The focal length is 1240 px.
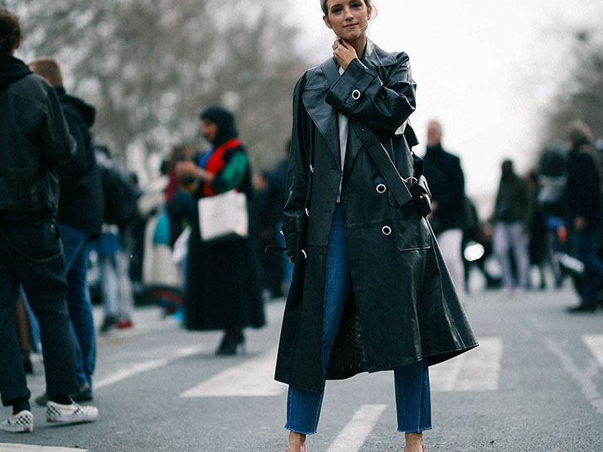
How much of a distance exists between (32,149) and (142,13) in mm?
38077

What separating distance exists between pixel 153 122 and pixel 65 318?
4974cm

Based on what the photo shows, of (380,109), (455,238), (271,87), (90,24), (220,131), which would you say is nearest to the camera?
(380,109)

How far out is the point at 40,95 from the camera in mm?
6291

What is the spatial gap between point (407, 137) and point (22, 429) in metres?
2.58

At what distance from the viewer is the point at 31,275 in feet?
20.6

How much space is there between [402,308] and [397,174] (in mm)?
520

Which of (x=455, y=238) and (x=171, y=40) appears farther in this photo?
(x=171, y=40)

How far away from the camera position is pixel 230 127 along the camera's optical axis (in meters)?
10.1

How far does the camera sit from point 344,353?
484 centimetres

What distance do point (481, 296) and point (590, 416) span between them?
12684 millimetres

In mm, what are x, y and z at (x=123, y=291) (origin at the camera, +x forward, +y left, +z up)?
(13711, 1983, -731)

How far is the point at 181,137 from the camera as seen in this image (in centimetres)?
5868

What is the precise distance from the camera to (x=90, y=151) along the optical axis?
24.6ft

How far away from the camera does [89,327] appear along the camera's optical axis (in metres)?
7.51

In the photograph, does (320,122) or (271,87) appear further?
(271,87)

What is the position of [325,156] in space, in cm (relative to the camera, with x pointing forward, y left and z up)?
(486, -9, 27)

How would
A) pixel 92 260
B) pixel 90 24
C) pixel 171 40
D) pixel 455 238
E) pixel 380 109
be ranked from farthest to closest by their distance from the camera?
pixel 171 40 → pixel 90 24 → pixel 92 260 → pixel 455 238 → pixel 380 109

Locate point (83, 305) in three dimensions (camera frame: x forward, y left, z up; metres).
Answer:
(7.50, 1.33, -0.49)

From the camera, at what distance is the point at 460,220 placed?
1251cm

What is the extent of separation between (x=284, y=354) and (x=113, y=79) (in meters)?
47.1

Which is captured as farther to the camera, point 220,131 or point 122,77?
point 122,77

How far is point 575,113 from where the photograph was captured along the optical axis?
7317 centimetres
